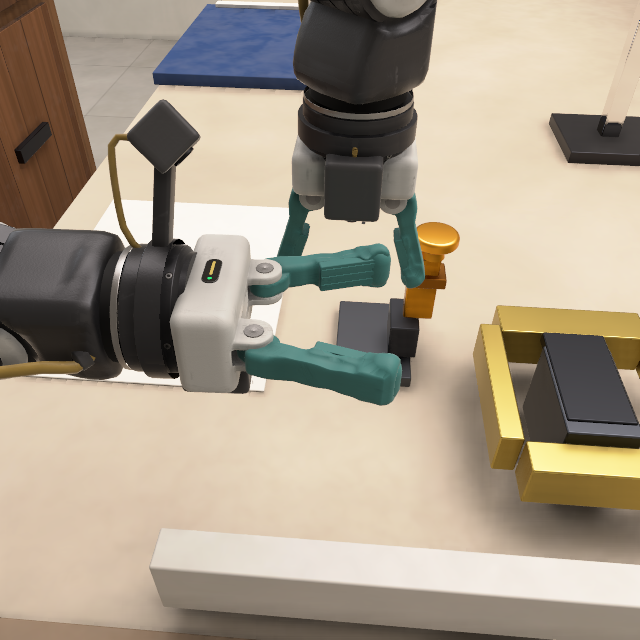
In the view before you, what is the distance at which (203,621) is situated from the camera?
455mm

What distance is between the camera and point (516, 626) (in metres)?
0.42

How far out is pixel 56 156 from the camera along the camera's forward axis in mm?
1825

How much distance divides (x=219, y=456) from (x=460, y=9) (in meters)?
1.59

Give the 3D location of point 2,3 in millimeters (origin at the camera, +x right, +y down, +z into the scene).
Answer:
(-784, -782, 1504)

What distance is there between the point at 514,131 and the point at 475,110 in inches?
4.23

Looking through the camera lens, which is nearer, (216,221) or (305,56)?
(305,56)

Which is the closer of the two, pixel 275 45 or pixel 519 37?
pixel 275 45

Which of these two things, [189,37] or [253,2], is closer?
[189,37]

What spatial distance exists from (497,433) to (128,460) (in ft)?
1.08

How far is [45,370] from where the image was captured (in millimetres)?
275

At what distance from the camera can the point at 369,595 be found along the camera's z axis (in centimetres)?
40.5

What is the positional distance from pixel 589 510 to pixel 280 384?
1.021 ft

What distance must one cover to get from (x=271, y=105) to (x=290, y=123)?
3.61 inches

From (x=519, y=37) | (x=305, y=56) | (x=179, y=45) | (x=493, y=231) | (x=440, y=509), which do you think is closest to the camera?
(x=305, y=56)

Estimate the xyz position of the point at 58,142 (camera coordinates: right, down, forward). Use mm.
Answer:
(-787, -534, 1832)

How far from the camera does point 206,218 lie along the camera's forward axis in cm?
87.0

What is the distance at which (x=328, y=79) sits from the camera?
0.32 meters

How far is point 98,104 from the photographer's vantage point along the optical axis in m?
3.13

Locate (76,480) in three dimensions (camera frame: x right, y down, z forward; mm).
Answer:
(-218, 144, 546)

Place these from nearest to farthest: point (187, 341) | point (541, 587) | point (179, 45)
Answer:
1. point (187, 341)
2. point (541, 587)
3. point (179, 45)

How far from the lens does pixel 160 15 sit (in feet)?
12.55

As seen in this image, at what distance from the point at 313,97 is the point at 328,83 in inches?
0.81
